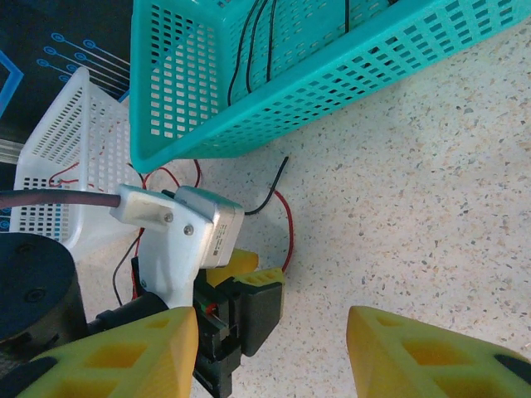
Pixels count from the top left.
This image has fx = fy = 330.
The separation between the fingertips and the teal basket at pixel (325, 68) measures 13.8 centimeters.
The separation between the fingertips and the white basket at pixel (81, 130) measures 41.8 centimeters.
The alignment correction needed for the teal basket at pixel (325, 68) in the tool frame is 3.0 centimeters to the right and 6.0 centimeters up.
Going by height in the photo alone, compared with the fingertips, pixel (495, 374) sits lower.
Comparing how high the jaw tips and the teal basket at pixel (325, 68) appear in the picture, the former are lower.
